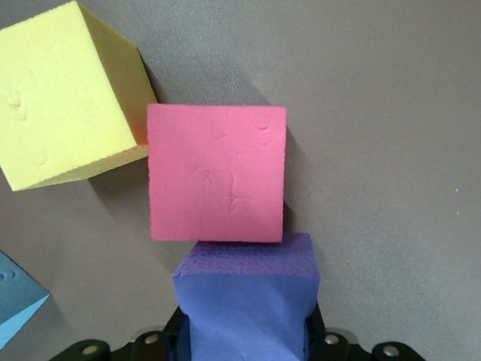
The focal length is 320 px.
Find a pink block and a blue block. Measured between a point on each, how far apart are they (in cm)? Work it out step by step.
Pink block: pixel (215, 157), depth ≈ 13.9 cm
Blue block: pixel (247, 295), depth ≈ 13.2 cm
Offset across the image ≈ 5.9 cm
Depth offset = 13.9 − 13.2 = 0.7 cm
Straight-line distance = √(offset across the image² + depth offset²) = √(5.9² + 0.7²) = 5.9 cm
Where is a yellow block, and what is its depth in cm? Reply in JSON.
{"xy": [77, 93], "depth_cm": 13.5}
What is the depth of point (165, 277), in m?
0.211
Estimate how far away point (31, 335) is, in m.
0.217
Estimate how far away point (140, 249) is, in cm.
20.8
